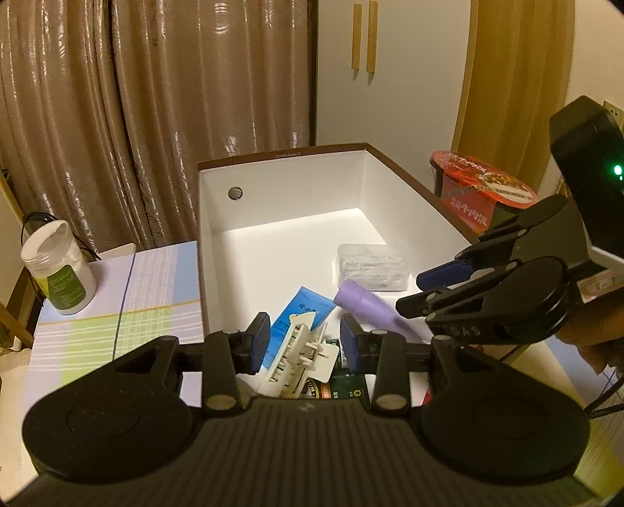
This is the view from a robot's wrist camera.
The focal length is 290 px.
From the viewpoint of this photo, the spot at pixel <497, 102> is 45cm away.
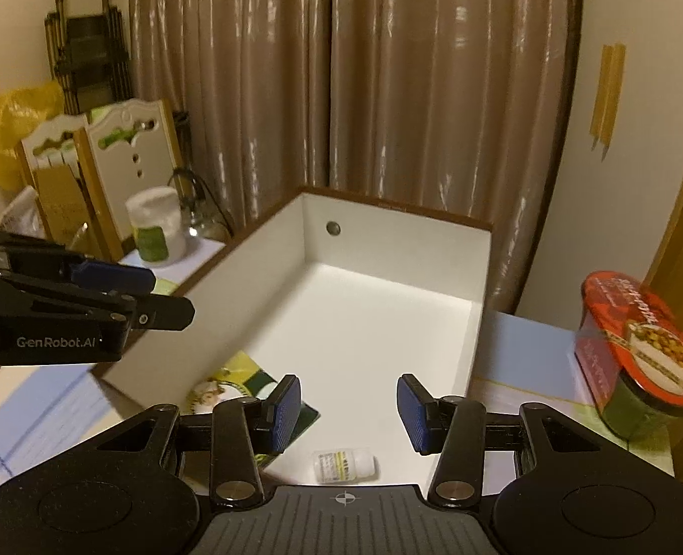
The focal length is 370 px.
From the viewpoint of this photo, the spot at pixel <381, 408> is 33cm away.
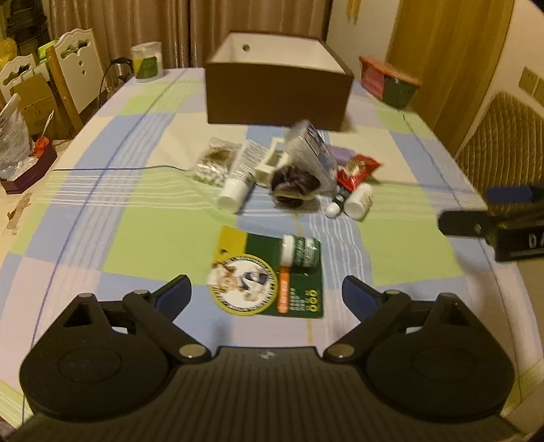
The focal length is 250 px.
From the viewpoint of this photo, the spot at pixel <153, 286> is 22cm away.
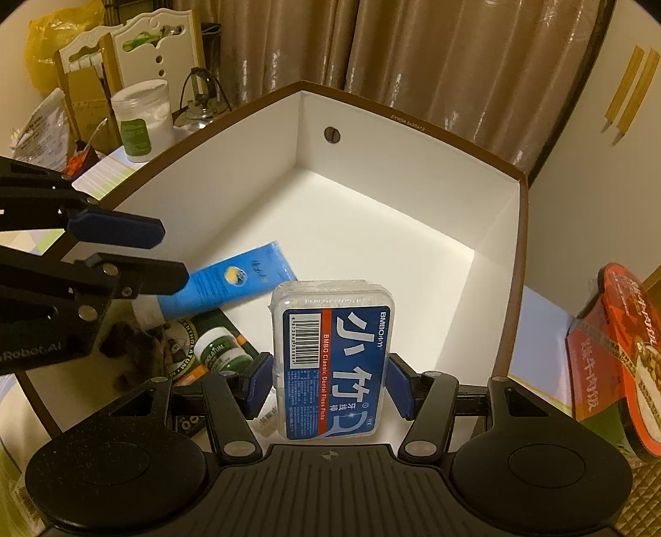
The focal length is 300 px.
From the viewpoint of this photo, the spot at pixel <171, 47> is 65cm away.
